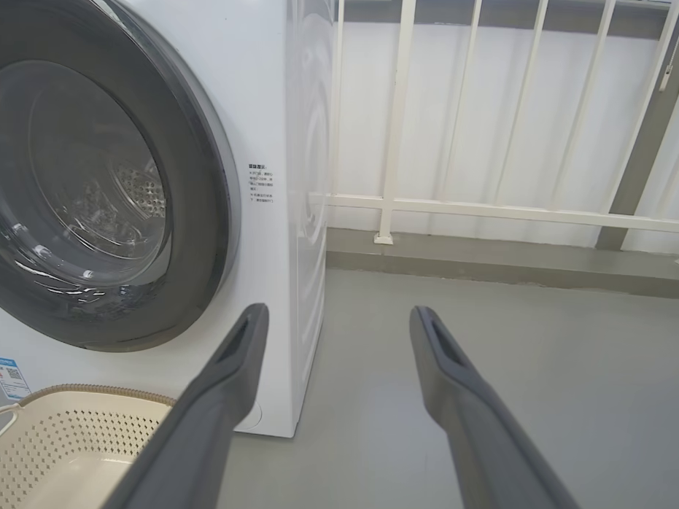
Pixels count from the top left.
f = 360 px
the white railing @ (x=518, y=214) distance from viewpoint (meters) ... 1.237
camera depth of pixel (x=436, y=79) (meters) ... 1.133
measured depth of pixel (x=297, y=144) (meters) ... 0.460
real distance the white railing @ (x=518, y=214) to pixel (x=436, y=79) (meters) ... 0.524
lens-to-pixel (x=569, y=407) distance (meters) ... 0.711
